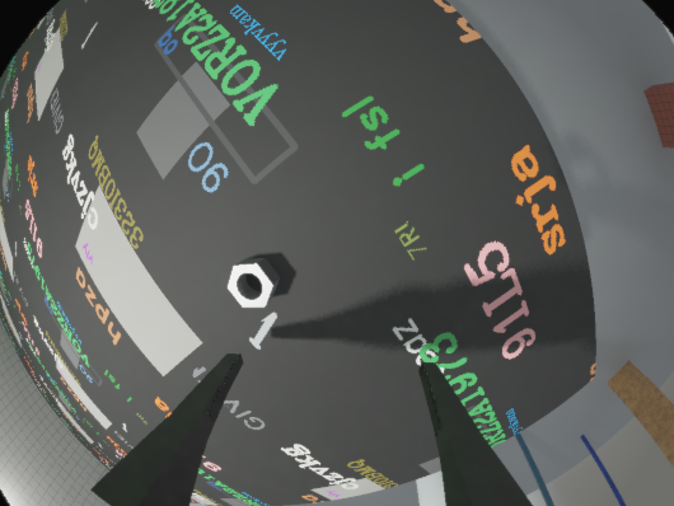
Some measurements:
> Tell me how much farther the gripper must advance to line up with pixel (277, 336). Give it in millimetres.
19 mm.
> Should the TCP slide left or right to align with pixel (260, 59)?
Left.
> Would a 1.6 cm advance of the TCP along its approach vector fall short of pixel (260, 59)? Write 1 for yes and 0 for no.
1
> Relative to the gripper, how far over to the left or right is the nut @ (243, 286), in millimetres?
Left: 39 mm.
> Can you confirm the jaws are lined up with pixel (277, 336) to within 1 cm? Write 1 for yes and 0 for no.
0
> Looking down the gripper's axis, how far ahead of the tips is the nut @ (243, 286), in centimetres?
1.6 cm.
